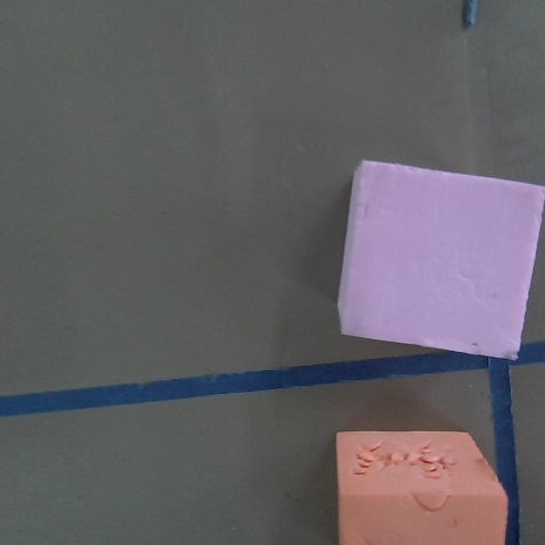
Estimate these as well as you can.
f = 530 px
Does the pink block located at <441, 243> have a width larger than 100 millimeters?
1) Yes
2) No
2) No
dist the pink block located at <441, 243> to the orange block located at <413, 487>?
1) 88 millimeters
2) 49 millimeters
1) 88 millimeters
